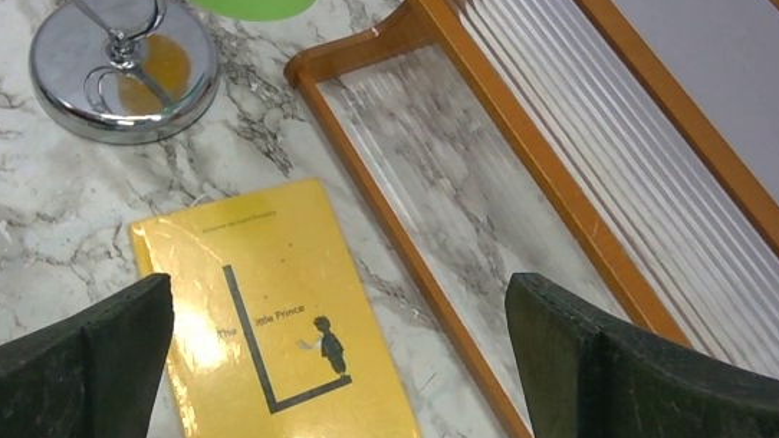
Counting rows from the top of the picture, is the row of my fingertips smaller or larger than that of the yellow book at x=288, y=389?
smaller
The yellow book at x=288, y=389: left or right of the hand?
left
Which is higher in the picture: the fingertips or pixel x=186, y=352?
the fingertips
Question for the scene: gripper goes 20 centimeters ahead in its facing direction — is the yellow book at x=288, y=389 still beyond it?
no
